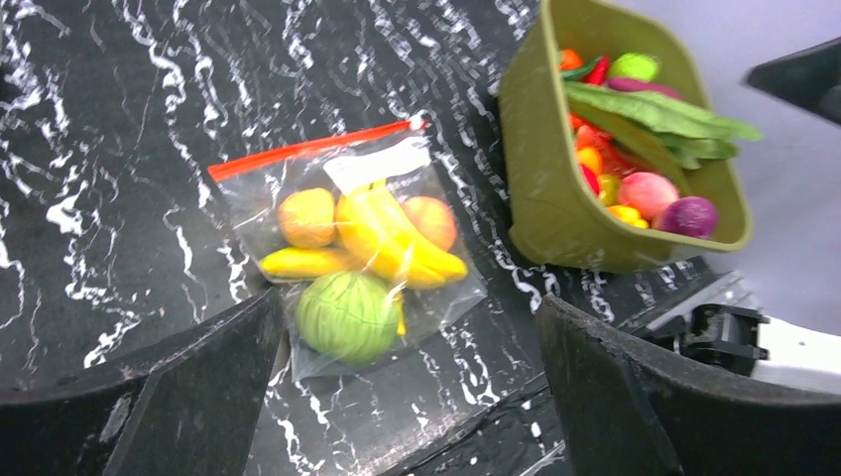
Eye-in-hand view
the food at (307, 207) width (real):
5.4 centimeters
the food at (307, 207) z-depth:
41.7 centimeters
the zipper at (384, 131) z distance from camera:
48.7 centimeters
